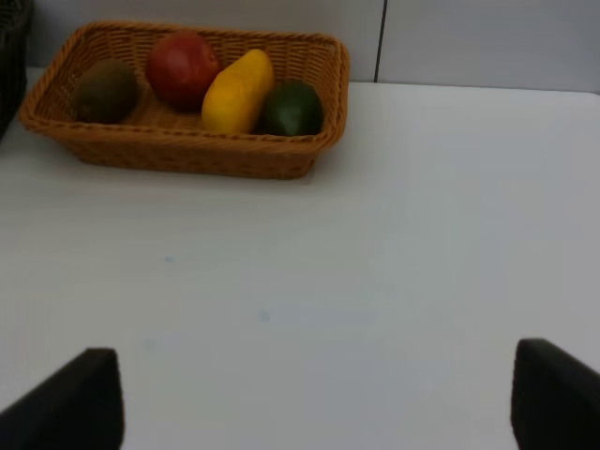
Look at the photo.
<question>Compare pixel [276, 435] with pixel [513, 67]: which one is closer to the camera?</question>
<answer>pixel [276, 435]</answer>
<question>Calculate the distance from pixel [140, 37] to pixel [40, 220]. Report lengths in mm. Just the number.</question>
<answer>239</answer>
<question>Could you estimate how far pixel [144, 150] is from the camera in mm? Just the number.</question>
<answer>528</answer>
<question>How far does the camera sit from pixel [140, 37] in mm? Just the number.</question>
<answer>628</answer>
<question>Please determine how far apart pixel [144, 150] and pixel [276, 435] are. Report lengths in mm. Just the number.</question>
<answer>284</answer>
